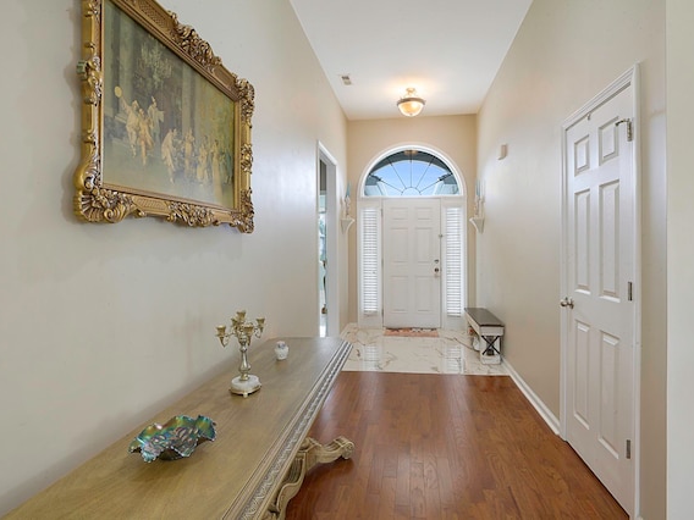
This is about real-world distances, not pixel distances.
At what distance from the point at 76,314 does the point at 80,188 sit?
0.34m

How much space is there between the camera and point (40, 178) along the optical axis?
0.98 metres

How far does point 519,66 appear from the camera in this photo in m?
3.49

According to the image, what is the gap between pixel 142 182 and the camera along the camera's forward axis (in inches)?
50.6

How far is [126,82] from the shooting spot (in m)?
1.22

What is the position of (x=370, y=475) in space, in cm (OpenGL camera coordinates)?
(14, -122, -218)

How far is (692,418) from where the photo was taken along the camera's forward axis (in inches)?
59.1

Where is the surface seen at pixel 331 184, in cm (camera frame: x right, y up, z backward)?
(-20, 103, -529)

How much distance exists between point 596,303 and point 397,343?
3.29 meters

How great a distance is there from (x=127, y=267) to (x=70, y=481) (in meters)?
0.60

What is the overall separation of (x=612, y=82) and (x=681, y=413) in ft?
5.05

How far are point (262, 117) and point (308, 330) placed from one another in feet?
6.07

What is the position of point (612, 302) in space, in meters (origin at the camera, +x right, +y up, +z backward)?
(1.35, -0.21, -1.92)

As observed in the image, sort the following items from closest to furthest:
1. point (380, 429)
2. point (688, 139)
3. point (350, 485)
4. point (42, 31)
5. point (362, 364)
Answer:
point (42, 31) < point (688, 139) < point (350, 485) < point (380, 429) < point (362, 364)

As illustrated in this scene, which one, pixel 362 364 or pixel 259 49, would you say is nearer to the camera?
pixel 259 49

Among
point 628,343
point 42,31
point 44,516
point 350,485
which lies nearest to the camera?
point 44,516

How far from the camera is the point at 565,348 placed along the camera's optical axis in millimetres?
2497

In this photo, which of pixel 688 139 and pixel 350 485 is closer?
pixel 688 139

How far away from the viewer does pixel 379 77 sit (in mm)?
4494

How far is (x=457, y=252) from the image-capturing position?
5951 millimetres

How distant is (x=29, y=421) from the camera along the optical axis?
3.15 feet

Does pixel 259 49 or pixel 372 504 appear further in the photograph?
pixel 259 49

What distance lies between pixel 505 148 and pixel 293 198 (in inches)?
95.1
